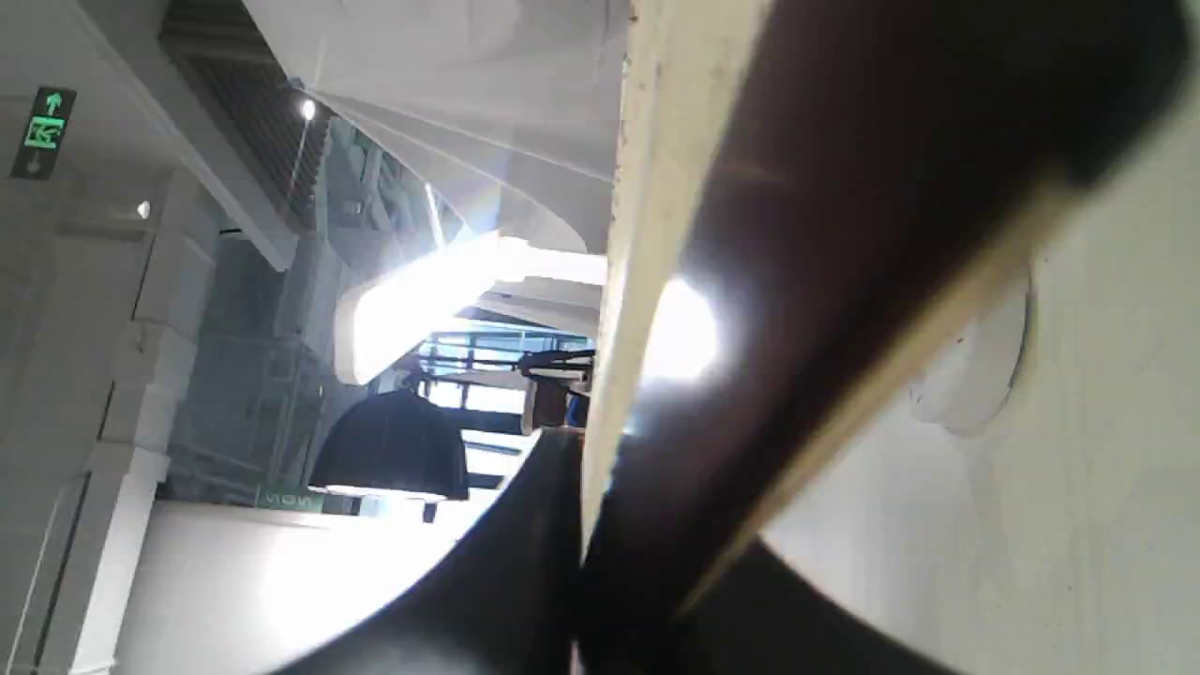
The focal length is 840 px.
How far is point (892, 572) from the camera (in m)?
0.656
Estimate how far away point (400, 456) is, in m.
4.159
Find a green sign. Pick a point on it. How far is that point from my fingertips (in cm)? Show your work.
Where the fingertips would meet: at (611, 496), depth ≈ 12.1 cm
Green sign: at (41, 132), depth ≈ 350.8 cm
Forward = object depth - fingertip depth = 350.8 - 12.1 = 338.7 cm
Right of the fingertips ≈ -233.7 cm
Down from the fingertips ≈ -67.6 cm
Distance = √(forward² + right² + down²) = √(338.7² + (-233.7)² + (-67.6)²) = 417.0 cm
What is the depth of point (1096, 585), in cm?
42.3
